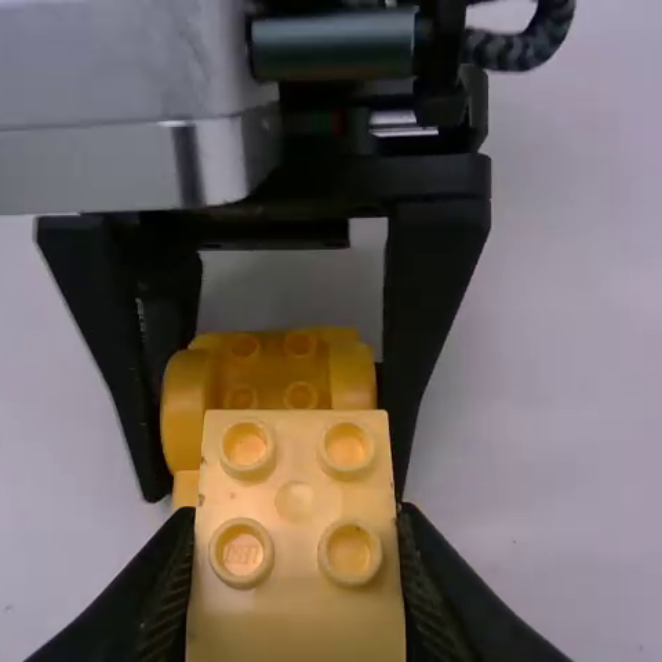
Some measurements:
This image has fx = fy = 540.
**Question:** Determine how far the end effector tips are from the yellow block at (297, 562). [inches] Tell me briefly.
**Answer:** Looks like 0.5 inches.

